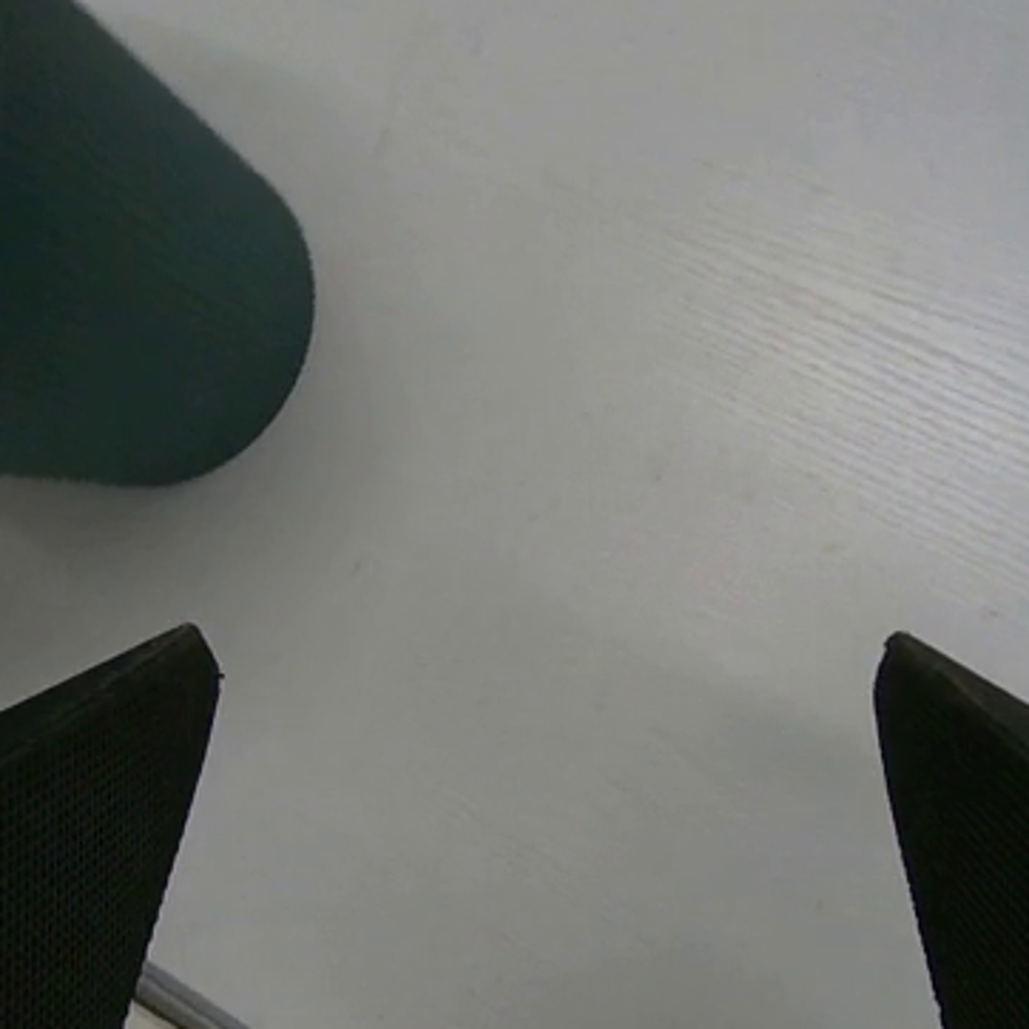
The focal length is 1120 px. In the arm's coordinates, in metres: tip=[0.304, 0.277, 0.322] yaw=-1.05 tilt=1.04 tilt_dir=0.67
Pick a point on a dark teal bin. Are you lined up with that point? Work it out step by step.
Dark teal bin: at (66, 288)
Going straight down, the gripper lands at: (762, 673)
Gap right in the picture ≈ -0.191 m
Gap up in the picture ≈ 0.113 m
Picture right, in the arm's axes = (cos(yaw), sin(yaw)) = (cos(-1.05), sin(-1.05)) = (0.498, -0.867)
Picture up, in the arm's axes = (-sin(yaw), cos(yaw)) = (0.867, 0.498)
Move = gap right × picture right + gap up × picture up = -0.191 × (0.498, -0.867) + 0.113 × (0.867, 0.498) = (0.003, 0.222) m
Goal = tip + move = (0.304, 0.277) + (0.003, 0.222) = (0.307, 0.499) m
Distance to move = √(0.003² + 0.222²) = 0.222 m
Lined up (within 0.02 m)? 0.222 ≥ 0.02, so no
